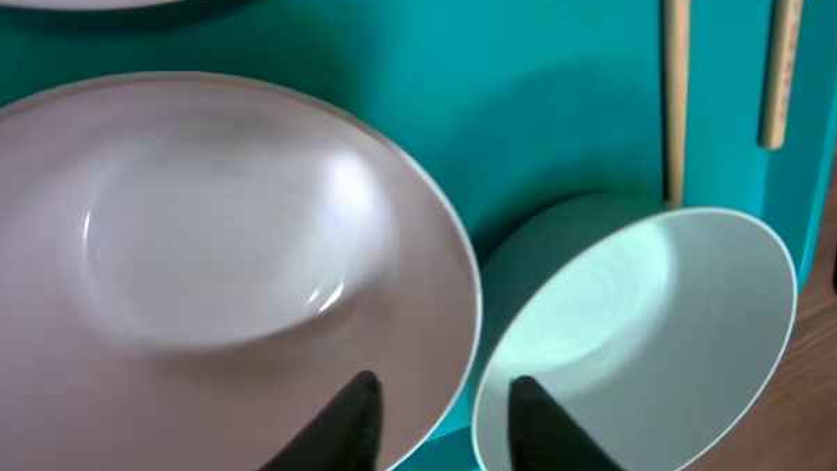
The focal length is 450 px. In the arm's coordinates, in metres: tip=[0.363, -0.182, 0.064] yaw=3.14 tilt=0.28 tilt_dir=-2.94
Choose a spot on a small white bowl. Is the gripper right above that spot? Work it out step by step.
Small white bowl: at (209, 247)
Where the gripper would land: (403, 291)
Gap right in the picture ≈ -0.054 m
Gap up in the picture ≈ 0.012 m
Picture right, in the arm's axes = (cos(yaw), sin(yaw)) = (cos(3.14), sin(3.14)) = (-1.000, 0.002)
Picture up, in the arm's axes = (-sin(yaw), cos(yaw)) = (-0.002, -1.000)
Move = gap right × picture right + gap up × picture up = -0.054 × (-1.000, 0.002) + 0.012 × (-0.002, -1.000) = (0.054, -0.012) m
Target = tip + move = (0.363, -0.182) + (0.054, -0.012) = (0.417, -0.194) m
Length of the move = √(0.054² + (-0.012)²) = 0.055 m
Lined up (within 0.02 m)? 0.055 ≥ 0.02, so no
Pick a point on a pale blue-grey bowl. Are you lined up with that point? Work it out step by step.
Pale blue-grey bowl: at (641, 329)
Where the gripper would land: (403, 291)
Gap right in the picture ≈ 0.110 m
Gap up in the picture ≈ -0.049 m
Picture right, in the arm's axes = (cos(yaw), sin(yaw)) = (cos(3.14), sin(3.14)) = (-1.000, 0.002)
Picture up, in the arm's axes = (-sin(yaw), cos(yaw)) = (-0.002, -1.000)
Move = gap right × picture right + gap up × picture up = 0.110 × (-1.000, 0.002) + (-0.049) × (-0.002, -1.000) = (-0.110, 0.049) m
Target = tip + move = (0.363, -0.182) + (-0.110, 0.049) = (0.253, -0.133) m
Length of the move = √((-0.110)² + 0.049²) = 0.120 m
Lined up (within 0.02 m)? 0.120 ≥ 0.02, so no
